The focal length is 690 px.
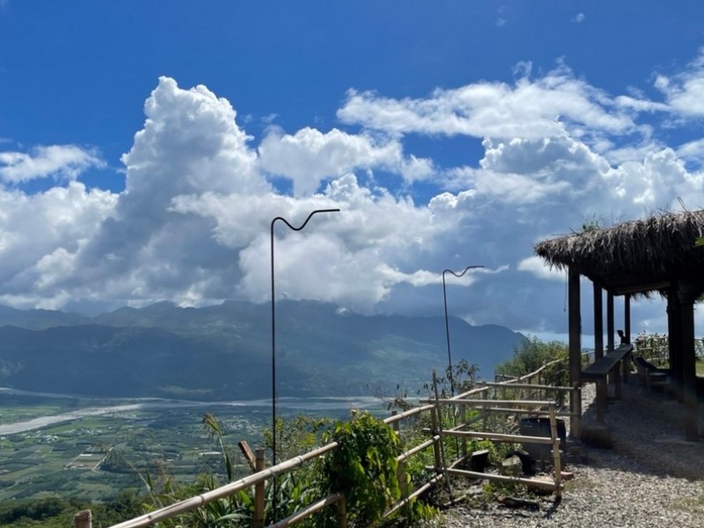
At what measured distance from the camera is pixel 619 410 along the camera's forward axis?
41.2 ft

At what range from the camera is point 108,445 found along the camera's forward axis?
17.0 ft

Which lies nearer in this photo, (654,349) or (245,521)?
(245,521)

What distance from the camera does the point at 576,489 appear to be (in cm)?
750

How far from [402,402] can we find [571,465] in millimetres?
2266

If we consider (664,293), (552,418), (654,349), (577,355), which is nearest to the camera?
(552,418)

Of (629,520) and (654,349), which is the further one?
(654,349)

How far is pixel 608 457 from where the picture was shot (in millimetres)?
9289

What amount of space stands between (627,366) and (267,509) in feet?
47.4

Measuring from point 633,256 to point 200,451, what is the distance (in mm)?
6862

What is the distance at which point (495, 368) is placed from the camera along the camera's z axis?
19574 millimetres

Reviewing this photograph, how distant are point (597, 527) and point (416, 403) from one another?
3435mm

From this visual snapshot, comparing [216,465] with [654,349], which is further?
[654,349]

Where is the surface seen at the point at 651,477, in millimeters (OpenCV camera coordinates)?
(3564, 2545, 8318)

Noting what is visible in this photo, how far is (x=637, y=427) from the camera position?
37.1ft

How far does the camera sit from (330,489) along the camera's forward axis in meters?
5.14

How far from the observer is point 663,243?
32.5ft

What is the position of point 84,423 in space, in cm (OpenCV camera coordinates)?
(-1788, 1071, 4517)

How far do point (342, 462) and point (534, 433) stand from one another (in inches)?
166

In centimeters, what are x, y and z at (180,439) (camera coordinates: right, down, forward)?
(-364, 374, 1443)

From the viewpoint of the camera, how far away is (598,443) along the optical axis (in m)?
9.81

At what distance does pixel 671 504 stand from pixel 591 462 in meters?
1.85

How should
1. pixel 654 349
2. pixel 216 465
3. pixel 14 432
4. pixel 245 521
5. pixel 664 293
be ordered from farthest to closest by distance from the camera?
pixel 14 432 > pixel 654 349 > pixel 664 293 > pixel 216 465 > pixel 245 521
